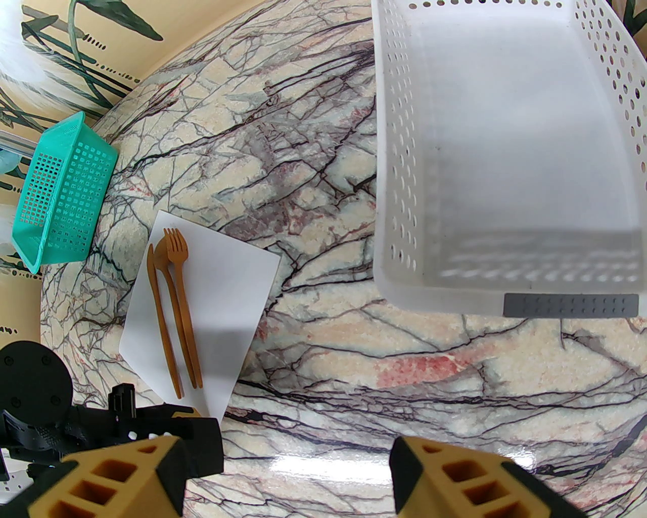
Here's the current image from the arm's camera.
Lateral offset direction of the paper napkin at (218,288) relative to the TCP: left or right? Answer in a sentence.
With the gripper as reference, the paper napkin at (218,288) sits to the left.
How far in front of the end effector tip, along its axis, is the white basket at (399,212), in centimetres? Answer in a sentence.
Along the gripper's pointing direction, the white basket at (399,212) lies ahead of the fingertips by 11.6 centimetres.
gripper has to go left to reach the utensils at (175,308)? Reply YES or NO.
YES
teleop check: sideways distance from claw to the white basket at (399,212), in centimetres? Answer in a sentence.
Taken left-right from the claw, the white basket at (399,212) is located 5.8 centimetres right.
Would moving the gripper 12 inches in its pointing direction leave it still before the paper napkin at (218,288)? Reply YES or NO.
NO
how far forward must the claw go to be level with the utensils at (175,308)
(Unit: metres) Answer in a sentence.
The fingertips would come level with the utensils at (175,308) after a forward move of 0.225 metres.
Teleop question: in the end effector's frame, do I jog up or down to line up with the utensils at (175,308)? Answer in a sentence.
In the gripper frame, the vertical direction toward the utensils at (175,308) is down.
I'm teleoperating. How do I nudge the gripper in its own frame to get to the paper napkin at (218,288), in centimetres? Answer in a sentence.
Using the gripper's own axes, the move from the fingertips to the paper napkin at (218,288) is 7.3 centimetres left, 8.6 centimetres down and 21.9 centimetres forward.
